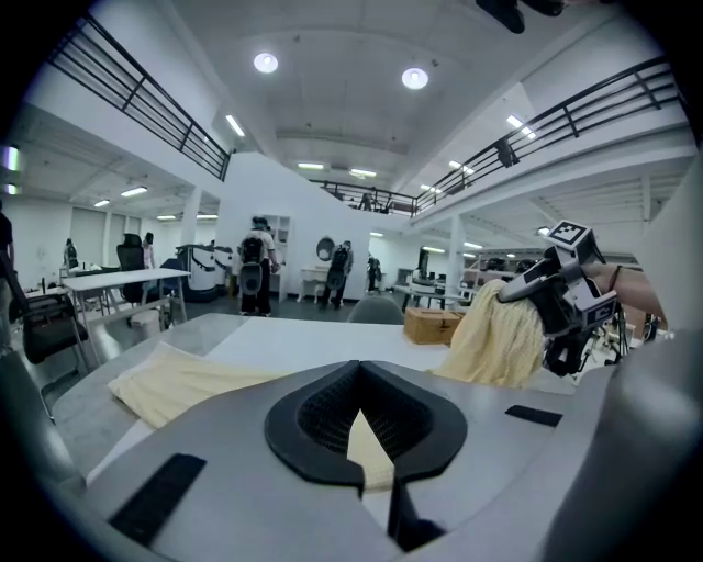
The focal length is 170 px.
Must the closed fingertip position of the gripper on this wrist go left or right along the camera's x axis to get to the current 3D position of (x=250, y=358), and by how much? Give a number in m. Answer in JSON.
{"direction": "left", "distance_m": 0.270}

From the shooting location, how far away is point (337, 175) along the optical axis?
25.029ft

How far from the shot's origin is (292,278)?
377.3cm

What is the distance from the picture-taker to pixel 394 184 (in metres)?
7.74

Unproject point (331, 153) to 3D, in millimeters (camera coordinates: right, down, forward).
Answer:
(-1168, -5768, 6469)

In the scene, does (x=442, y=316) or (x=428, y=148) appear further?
(x=428, y=148)

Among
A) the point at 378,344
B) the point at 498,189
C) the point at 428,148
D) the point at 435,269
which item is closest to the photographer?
the point at 378,344

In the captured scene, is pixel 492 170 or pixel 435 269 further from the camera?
pixel 435 269

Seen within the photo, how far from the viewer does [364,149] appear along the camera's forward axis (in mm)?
6100

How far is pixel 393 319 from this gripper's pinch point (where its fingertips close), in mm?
863

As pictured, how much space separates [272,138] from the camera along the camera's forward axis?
5.07m

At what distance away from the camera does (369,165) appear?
7.21 m

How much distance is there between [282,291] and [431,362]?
11.684 feet

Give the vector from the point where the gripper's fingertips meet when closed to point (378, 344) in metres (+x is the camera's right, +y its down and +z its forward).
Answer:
(0.063, 0.160, 0.412)

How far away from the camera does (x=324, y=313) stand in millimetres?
3020

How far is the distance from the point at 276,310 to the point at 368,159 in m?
7.59

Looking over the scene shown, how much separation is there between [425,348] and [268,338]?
1.660ft

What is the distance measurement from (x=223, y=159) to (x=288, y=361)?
5.55 m

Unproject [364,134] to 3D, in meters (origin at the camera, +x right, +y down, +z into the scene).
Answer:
(0.284, -5.657, 5.260)

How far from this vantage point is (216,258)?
290.1 centimetres

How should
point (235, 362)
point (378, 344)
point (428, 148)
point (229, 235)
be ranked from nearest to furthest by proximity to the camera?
1. point (235, 362)
2. point (378, 344)
3. point (229, 235)
4. point (428, 148)

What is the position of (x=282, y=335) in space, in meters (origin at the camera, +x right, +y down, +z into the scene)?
(-0.239, 0.182, 0.496)

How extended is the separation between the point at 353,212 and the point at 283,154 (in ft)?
19.34

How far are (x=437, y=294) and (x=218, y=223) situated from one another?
4.96 metres

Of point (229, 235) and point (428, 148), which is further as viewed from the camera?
point (428, 148)

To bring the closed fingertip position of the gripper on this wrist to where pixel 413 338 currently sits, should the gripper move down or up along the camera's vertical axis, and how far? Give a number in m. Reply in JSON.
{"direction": "down", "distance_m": 0.155}

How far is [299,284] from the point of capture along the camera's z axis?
383.7cm
